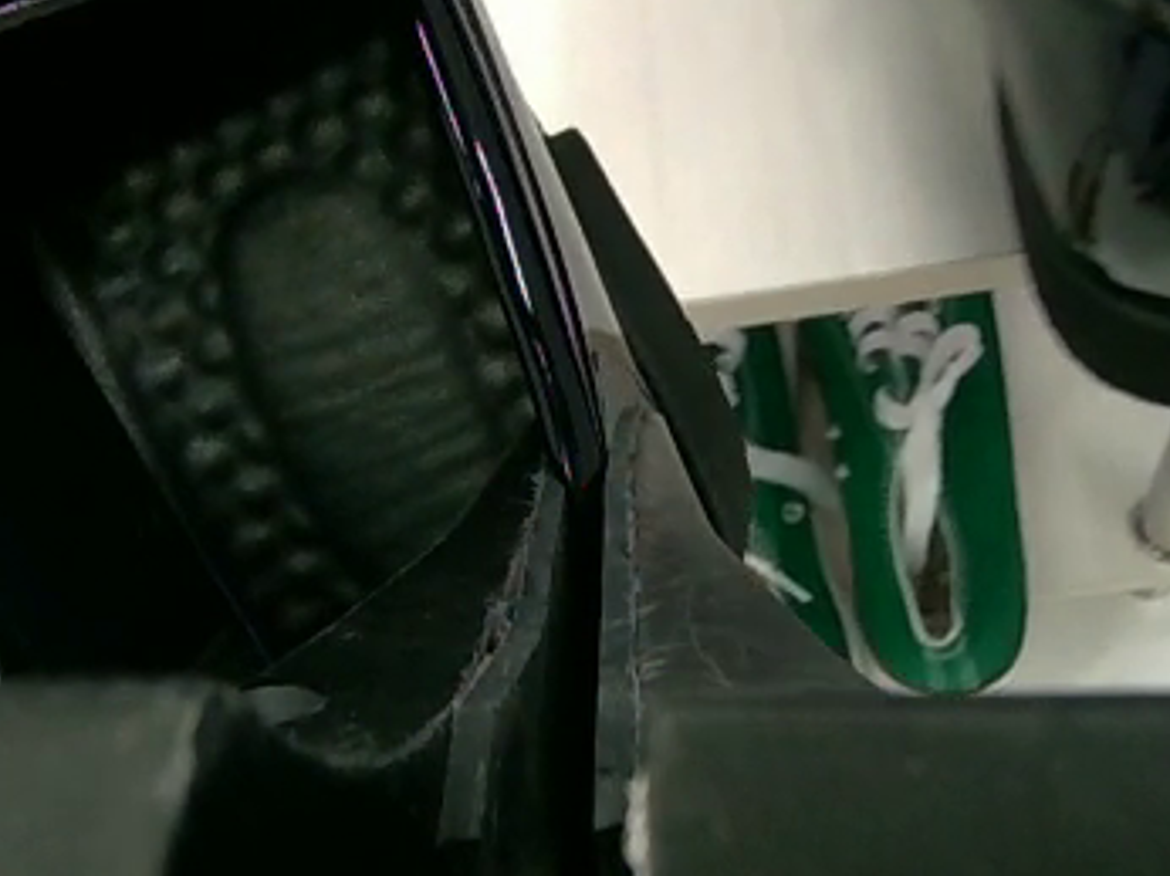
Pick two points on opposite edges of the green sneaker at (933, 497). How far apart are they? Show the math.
True size: about 6.5 cm
Edges: (848, 512), (1011, 485)
Size in the image = sqrt((1011 - 848)^2 + (512 - 485)^2) = 165 px
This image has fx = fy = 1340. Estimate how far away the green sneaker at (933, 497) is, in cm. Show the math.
Distance from the camera = focal length * true size / size in the image = 1340 * 6.5 / 165 = 52.8 cm
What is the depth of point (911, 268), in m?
0.30
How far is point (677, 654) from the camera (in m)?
0.08
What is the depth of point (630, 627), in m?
0.09
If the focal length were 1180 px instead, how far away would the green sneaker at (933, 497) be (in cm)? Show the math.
Distance from the camera = focal length * true size / size in the image = 1180 * 6.5 / 165 = 46.5 cm
